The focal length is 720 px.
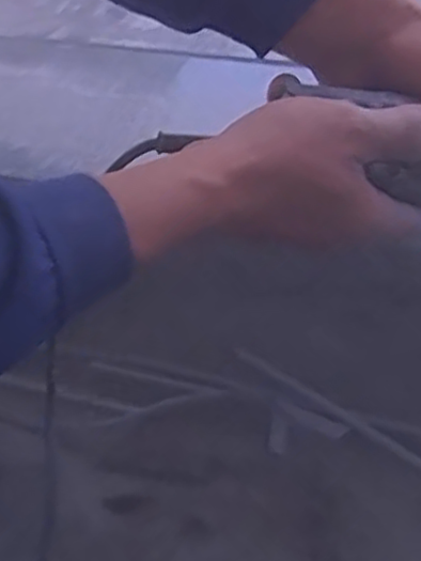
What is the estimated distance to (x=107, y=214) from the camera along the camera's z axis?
31.8cm

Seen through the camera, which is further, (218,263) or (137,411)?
(218,263)

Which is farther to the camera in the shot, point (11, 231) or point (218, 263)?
point (218, 263)

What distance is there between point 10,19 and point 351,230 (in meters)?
0.502

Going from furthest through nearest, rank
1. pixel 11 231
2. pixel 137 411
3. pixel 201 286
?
pixel 201 286, pixel 137 411, pixel 11 231

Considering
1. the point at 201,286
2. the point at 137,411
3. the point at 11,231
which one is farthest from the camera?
the point at 201,286

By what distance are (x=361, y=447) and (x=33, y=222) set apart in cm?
42.0

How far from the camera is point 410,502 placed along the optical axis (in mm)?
590

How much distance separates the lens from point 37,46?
701 millimetres

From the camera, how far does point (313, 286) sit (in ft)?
2.535

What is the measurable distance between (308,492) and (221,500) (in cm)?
7.2

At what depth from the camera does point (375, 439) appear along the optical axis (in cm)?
62.9

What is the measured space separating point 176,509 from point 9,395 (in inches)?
7.45

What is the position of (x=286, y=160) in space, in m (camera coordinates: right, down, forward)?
(0.036, -0.057, 0.351)

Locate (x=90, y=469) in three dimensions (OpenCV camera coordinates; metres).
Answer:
(-0.104, 0.163, 0.611)

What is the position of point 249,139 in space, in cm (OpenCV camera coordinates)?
(1.8, -6.7, 35.2)

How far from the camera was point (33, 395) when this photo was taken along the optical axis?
0.663m

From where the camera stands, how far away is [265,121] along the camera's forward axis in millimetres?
355

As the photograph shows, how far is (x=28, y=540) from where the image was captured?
0.545 m

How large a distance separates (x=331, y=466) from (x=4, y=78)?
45.1 centimetres

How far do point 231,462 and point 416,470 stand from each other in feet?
0.507

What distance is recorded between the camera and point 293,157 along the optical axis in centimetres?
35.3

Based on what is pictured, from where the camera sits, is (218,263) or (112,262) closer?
(112,262)
